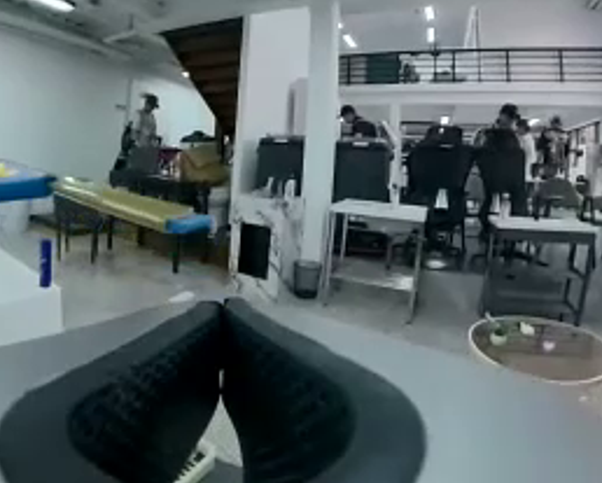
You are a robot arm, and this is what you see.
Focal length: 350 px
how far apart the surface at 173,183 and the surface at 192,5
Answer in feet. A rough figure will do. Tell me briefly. roughly 7ft
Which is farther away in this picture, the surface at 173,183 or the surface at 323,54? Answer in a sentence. The surface at 173,183 is more distant.
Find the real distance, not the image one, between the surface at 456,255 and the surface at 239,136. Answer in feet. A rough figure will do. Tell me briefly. Looks like 9ft.
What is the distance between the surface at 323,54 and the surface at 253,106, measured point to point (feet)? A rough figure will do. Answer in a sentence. I'd say 4ft.
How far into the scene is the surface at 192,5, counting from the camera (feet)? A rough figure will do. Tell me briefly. Close to 11ft.
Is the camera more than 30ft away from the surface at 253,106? No.
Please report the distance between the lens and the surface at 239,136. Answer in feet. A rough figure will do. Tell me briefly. Depth: 12ft.
